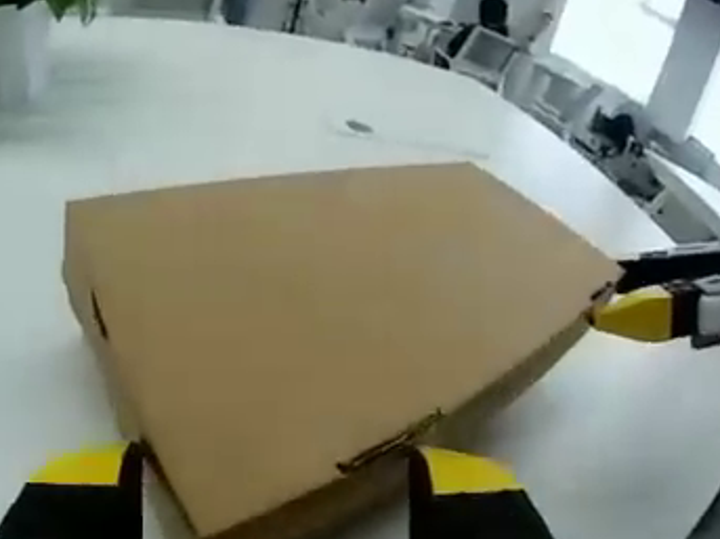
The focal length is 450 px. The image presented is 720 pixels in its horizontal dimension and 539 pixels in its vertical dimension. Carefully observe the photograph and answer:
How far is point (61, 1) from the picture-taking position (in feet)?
0.905

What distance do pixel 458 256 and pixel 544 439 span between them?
16.3 cm

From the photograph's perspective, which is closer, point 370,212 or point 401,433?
point 401,433

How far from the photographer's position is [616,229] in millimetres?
668

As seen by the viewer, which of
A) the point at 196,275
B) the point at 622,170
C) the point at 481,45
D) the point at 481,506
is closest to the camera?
the point at 481,506

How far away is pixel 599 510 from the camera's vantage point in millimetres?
245

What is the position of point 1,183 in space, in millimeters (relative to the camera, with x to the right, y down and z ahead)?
(-293, -73, 276)

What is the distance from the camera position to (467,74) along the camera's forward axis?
3.148 meters

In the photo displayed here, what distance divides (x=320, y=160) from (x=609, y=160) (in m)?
4.875

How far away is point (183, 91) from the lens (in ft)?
1.697

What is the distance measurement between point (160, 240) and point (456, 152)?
1.823 feet

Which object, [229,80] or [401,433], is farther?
[229,80]

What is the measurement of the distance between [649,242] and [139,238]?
33.07 inches

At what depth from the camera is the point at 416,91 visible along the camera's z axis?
0.871 meters

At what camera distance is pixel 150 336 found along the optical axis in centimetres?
12.4

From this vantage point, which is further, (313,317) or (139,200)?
(139,200)

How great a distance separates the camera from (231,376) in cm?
12.2

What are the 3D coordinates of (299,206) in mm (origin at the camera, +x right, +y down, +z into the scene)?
(-28, -30, 208)

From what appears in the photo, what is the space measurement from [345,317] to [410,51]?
13.265 feet

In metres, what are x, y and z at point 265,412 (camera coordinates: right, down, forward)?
(-0.025, 0.039, 0.116)

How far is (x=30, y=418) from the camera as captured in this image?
166mm

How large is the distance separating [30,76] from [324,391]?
52.1 centimetres

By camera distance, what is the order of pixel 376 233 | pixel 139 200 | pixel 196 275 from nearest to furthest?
pixel 196 275 → pixel 139 200 → pixel 376 233
